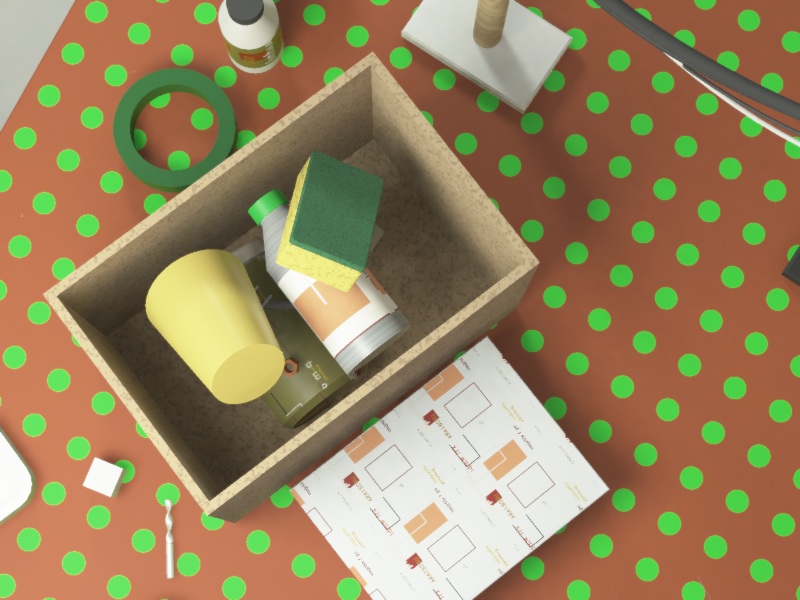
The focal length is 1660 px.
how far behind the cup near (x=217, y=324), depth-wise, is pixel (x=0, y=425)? 20cm
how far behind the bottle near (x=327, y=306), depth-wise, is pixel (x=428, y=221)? 19cm
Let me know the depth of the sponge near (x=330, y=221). 122cm
